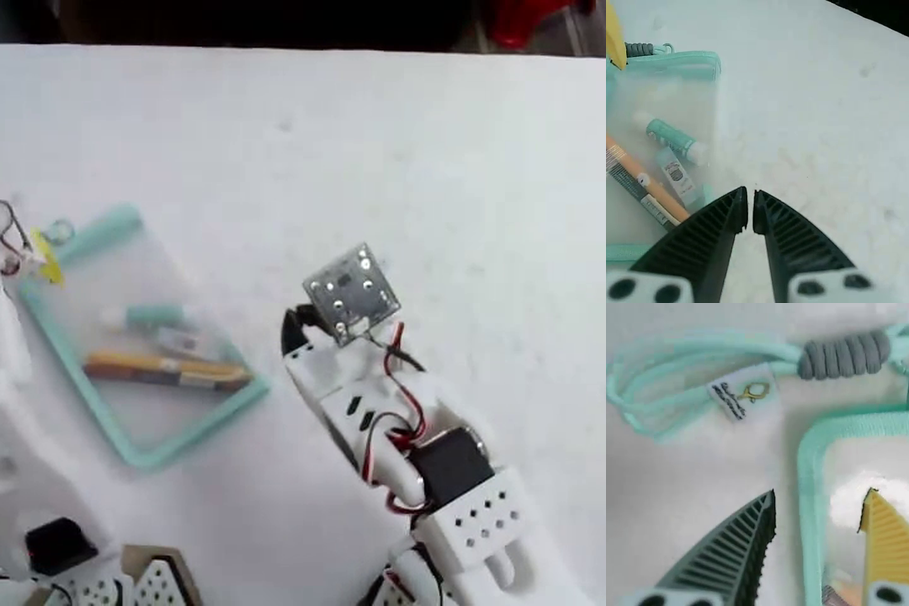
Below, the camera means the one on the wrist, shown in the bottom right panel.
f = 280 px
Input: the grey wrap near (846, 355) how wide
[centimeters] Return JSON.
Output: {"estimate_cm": 1.9}
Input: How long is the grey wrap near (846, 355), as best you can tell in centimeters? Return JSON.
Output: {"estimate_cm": 4.3}
